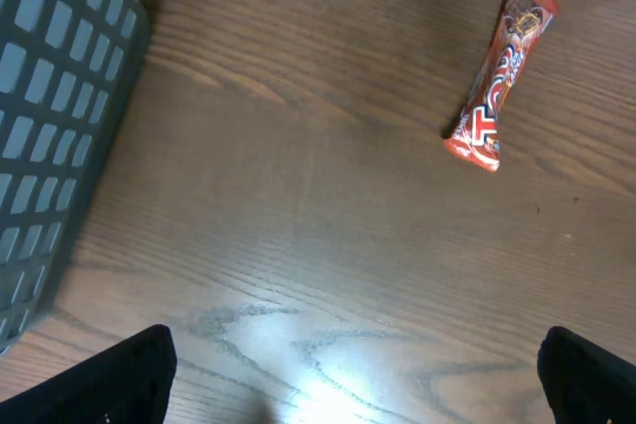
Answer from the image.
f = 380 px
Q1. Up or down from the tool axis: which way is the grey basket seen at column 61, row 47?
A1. It's up in the gripper's frame.

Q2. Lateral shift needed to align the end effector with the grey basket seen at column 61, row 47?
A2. 18.5 centimetres to the left, more or less.

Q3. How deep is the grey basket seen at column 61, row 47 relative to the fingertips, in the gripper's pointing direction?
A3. 18.8 centimetres in the pointing direction.

